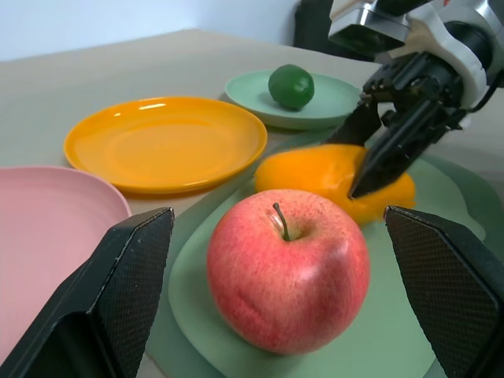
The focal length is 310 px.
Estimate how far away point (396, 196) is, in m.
0.20
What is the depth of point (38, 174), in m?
0.25
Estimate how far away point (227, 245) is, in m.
0.13
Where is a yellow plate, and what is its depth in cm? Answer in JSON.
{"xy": [165, 145], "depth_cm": 31.7}
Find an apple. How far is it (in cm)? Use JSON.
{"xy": [289, 269], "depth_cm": 11.6}
